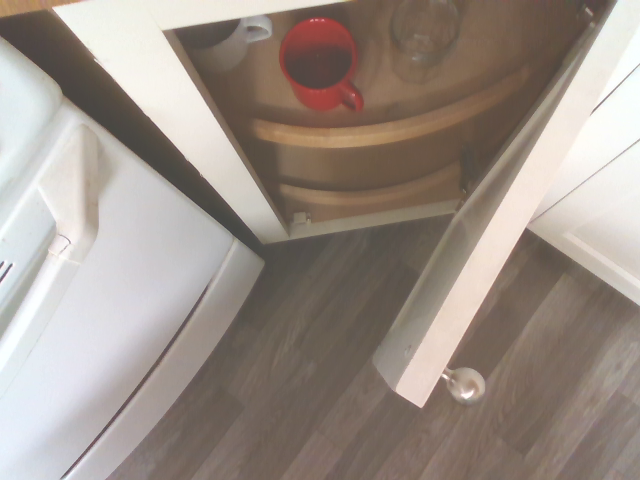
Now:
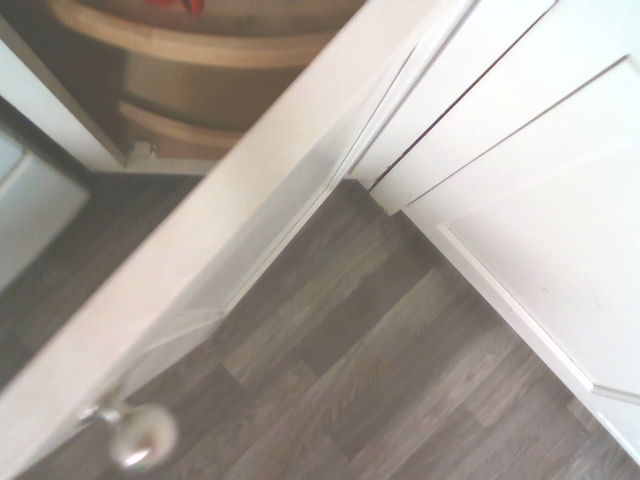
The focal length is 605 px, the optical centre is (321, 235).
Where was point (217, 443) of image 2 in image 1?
[403, 457]
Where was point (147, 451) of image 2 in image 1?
[473, 391]
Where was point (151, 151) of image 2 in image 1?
[307, 219]
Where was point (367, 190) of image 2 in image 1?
hidden
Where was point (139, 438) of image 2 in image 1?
[467, 383]
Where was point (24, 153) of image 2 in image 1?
[233, 238]
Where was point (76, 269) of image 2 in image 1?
[260, 326]
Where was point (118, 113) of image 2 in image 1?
[280, 194]
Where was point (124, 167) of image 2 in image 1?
[288, 236]
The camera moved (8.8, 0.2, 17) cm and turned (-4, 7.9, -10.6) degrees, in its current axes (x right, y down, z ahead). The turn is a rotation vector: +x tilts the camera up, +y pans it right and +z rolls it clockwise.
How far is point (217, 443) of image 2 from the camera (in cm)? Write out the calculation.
In image 1: (403, 457)
Lens distortion: small
Corrected for the turn = (403, 457) rotated by (4, -7.9, 10.6) degrees = (281, 413)
Parallax in x = 281 - 217 = 64 px
Pixels from centre = 281 - 321 = -40 px
Depth = (focal length * move right - pixels from centre * move ahead) / parallax = (605 * 8.8 - (-40) * 17) / 64 = (5324 - (-680)) / 64 = 6004 / 64 = 93.8 cm
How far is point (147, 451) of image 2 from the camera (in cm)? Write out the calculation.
In image 1: (473, 391)
Lens distortion: small
Corrected for the turn = (473, 391) rotated by (4, -7.9, 10.6) degrees = (359, 361)
Parallax in x = 359 - 147 = 212 px
Pixels from centre = 359 - 321 = 38 px
Depth = (focal length * move right - pixels from centre * move ahead) / parallax = (605 * 8.8 - 38 * 17) / 212 = (5324 - 646) / 212 = 4678 / 212 = 22.1 cm
